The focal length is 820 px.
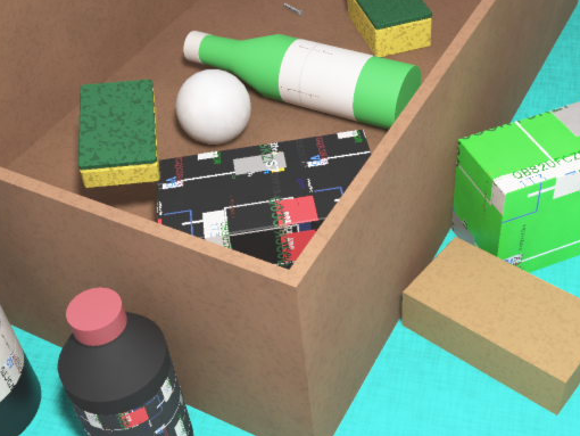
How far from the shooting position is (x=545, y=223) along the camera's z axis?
58.2cm

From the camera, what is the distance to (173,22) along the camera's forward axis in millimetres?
914

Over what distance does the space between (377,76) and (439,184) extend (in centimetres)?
16.2

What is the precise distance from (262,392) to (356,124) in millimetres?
335

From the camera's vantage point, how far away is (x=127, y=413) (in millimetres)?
464

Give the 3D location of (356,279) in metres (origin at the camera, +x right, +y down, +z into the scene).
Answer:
(0.039, 0.036, 0.481)

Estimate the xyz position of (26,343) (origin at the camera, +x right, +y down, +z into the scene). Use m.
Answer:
(-0.194, 0.092, 0.609)

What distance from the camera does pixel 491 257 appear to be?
0.579 meters

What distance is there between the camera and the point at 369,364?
0.559 meters

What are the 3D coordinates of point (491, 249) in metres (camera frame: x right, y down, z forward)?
(0.146, 0.023, 0.593)

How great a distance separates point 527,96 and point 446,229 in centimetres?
20.3

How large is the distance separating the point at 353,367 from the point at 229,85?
29.5cm

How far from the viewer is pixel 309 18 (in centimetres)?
89.5

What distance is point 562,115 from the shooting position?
599 mm

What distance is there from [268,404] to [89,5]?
18.28 inches

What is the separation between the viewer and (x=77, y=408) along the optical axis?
0.469m

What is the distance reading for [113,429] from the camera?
0.473 m
